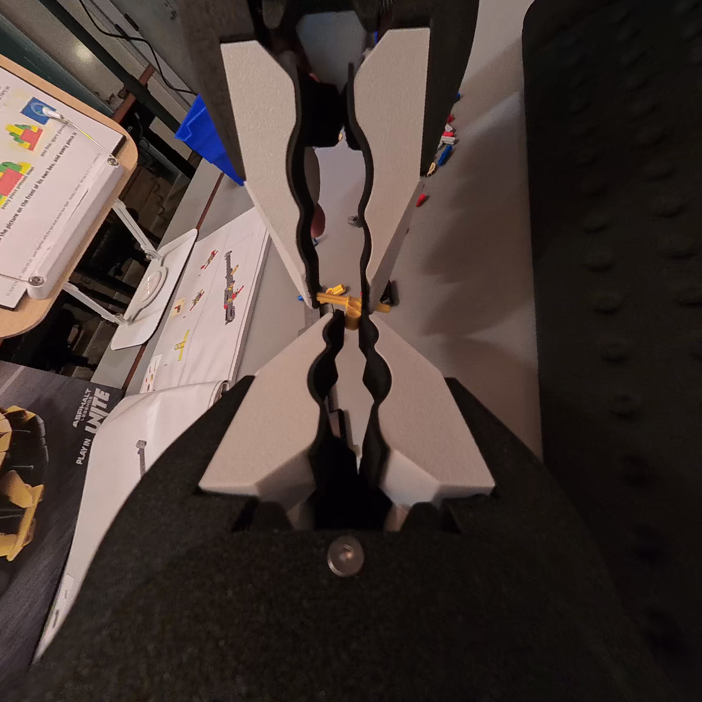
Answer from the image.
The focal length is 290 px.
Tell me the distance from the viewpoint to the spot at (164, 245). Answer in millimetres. 586 millimetres
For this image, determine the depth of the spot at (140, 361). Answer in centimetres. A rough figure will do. 43 centimetres
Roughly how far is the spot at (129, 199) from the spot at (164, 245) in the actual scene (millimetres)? 3174 millimetres
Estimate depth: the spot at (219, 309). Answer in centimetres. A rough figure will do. 35 centimetres
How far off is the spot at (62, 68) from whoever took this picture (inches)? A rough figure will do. 120 inches
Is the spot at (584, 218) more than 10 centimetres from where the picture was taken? Yep
